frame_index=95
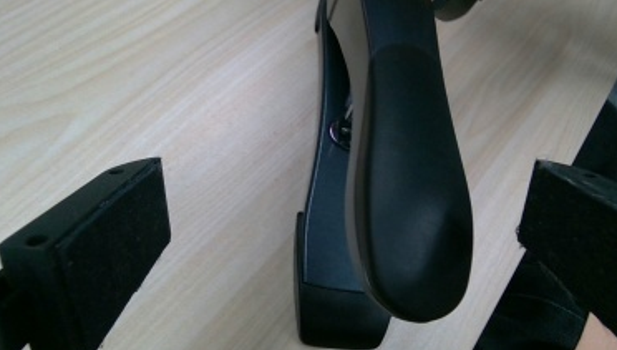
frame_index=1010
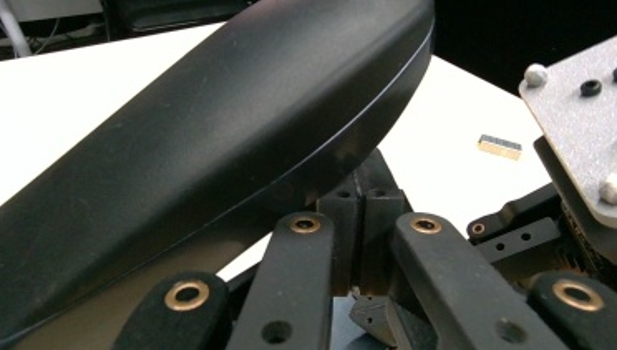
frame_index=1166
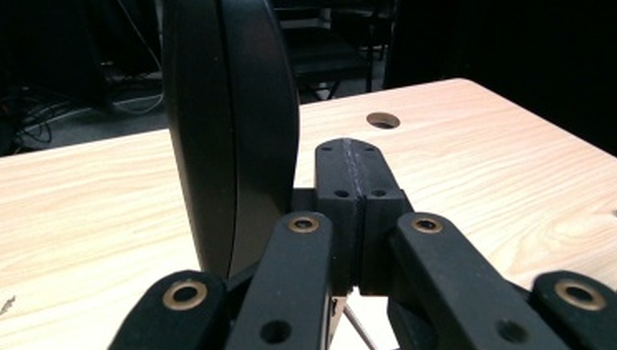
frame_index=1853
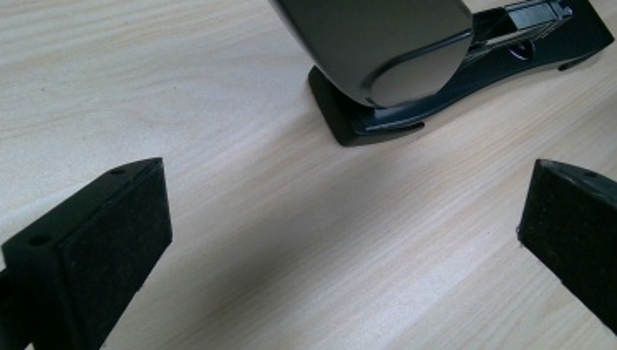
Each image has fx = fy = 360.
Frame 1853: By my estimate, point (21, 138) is 0.145 meters from the camera.
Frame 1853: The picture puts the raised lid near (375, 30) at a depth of 0.083 meters.
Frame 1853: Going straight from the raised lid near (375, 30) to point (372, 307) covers 0.121 meters.
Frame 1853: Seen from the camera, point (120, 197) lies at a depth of 0.073 meters.
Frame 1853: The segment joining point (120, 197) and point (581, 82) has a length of 0.297 meters.
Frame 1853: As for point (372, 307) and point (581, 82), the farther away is point (581, 82).
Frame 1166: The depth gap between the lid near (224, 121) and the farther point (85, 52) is 1.280 meters.
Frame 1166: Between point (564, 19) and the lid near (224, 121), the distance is 1.209 meters.
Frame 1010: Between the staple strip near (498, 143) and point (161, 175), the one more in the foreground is point (161, 175).
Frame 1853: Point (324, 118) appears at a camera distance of 0.183 meters.
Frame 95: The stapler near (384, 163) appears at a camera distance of 0.103 meters.
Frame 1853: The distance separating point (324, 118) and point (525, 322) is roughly 0.144 meters.
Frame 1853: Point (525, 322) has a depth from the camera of 0.177 meters.
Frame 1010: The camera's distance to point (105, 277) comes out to 0.071 meters.
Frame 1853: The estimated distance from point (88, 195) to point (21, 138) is 0.102 meters.
